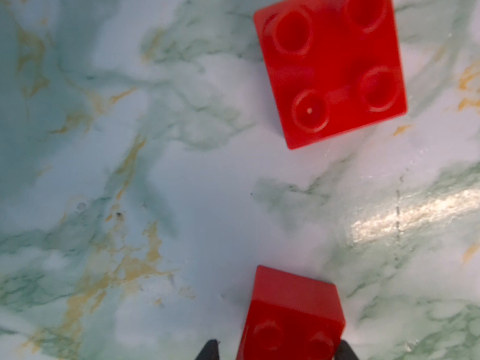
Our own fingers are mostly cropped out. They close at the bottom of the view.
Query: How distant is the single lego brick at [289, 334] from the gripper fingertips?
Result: about 0.014 meters
